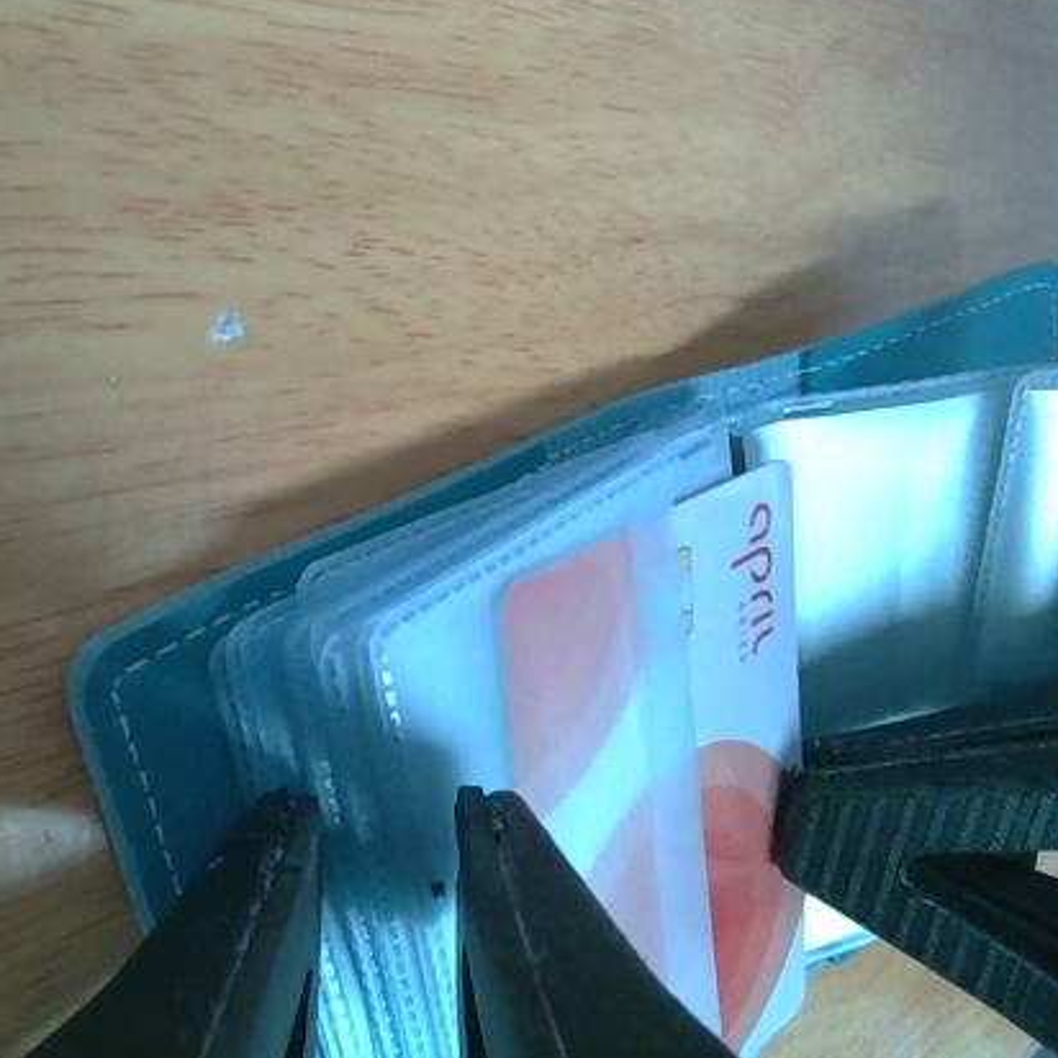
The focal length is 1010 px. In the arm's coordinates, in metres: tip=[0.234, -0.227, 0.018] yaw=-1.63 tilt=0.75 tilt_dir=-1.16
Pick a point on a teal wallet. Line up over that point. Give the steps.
Teal wallet: at (142, 694)
Going straight down, the gripper lands at: (388, 849)
Gap right in the image ≈ -0.020 m
Gap up in the image ≈ 0.017 m
Image right, in the arm's axes = (cos(yaw), sin(yaw)) = (cos(-1.63), sin(-1.63)) = (-0.059, -0.998)
Image up, in the arm's axes = (-sin(yaw), cos(yaw)) = (0.998, -0.059)
Move = gap right × image right + gap up × image up = -0.020 × (-0.059, -0.998) + 0.017 × (0.998, -0.059) = (0.018, 0.019) m
New position = tip + move = (0.234, -0.227) + (0.018, 0.019) = (0.252, -0.208) m
Length of the move = √(0.018² + 0.019²) = 0.026 m
Lined up before moving (within 0.02 m)? 0.026 ≥ 0.02, so no
